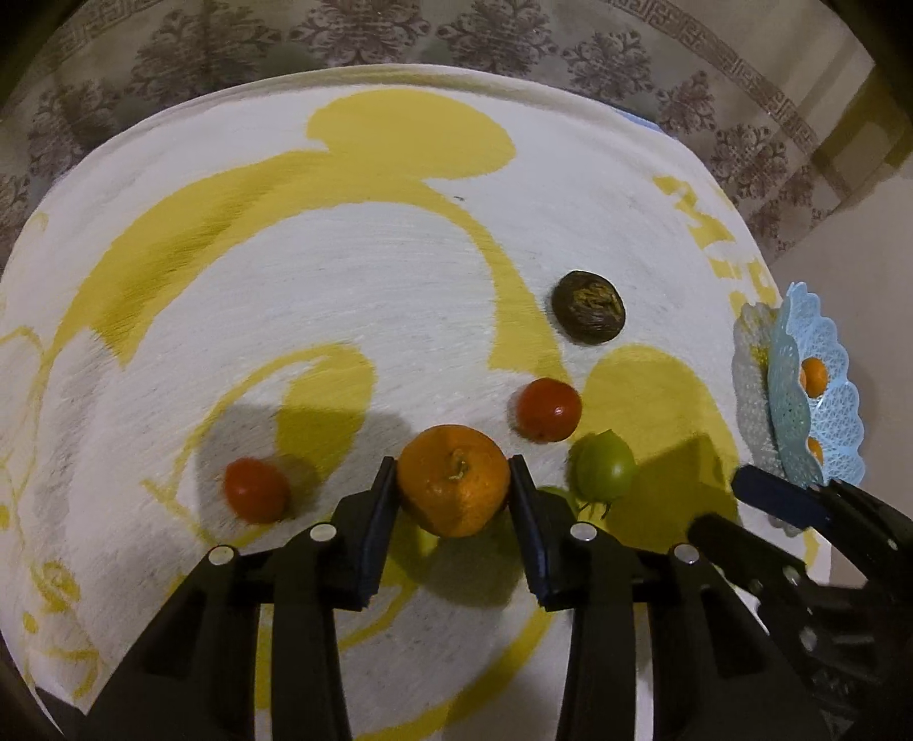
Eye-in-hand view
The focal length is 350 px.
Hey, how wide's the red tomato? 30 millimetres
Compute the norm of the vector from the orange seen at x=454, y=482 to the green fruit seen at x=605, y=468. 74 millimetres
What's the depth of the green fruit in this frame? 135 millimetres
